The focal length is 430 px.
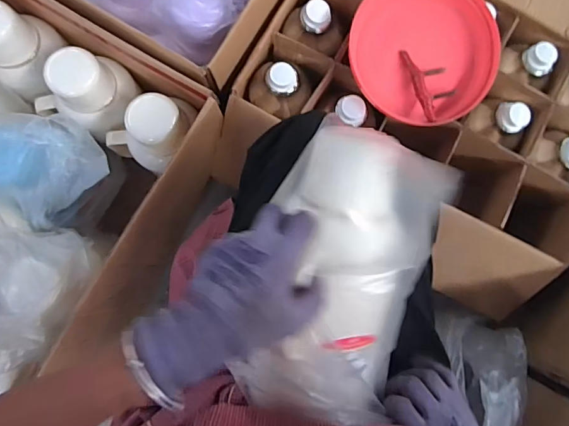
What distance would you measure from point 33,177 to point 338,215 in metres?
0.48

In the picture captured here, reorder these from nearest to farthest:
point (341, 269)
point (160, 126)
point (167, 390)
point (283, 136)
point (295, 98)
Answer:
1. point (167, 390)
2. point (341, 269)
3. point (283, 136)
4. point (160, 126)
5. point (295, 98)

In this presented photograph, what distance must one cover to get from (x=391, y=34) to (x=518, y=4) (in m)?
0.24

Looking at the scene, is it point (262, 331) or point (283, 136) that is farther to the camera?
point (283, 136)

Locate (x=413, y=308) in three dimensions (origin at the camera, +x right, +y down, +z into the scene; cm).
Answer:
(14.5, 10.5, 47.7)

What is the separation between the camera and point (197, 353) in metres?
0.30

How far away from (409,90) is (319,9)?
19.2 centimetres

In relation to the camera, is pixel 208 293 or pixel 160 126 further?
pixel 160 126

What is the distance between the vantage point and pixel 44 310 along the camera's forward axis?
0.59 m

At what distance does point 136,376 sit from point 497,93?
0.70 metres

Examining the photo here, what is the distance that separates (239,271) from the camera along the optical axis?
31.0 centimetres

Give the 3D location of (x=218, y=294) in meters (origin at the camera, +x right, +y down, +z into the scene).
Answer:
(-0.045, 0.056, 0.310)

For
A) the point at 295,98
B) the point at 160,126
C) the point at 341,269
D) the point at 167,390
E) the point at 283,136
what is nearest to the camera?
the point at 167,390

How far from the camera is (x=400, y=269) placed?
0.39 meters

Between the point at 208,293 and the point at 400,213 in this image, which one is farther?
the point at 400,213

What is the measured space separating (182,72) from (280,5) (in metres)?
0.20

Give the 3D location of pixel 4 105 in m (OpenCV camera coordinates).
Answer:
(-0.424, -0.167, 0.679)

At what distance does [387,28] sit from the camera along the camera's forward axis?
0.64 meters

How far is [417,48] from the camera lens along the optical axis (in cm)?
65.4

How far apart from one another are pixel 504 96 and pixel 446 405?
52.4cm

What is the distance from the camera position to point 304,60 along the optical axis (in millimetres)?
709

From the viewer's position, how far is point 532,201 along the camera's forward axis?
720 mm

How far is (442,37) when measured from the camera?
64.2 centimetres
